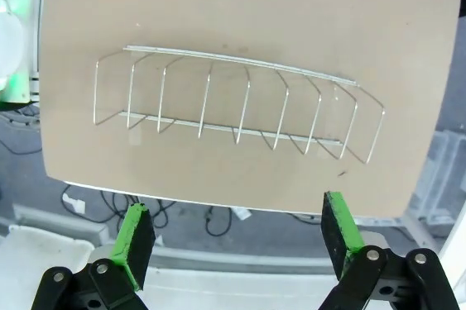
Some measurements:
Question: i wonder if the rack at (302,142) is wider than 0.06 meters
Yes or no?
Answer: Yes

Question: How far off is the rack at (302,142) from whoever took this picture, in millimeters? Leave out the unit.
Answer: 405

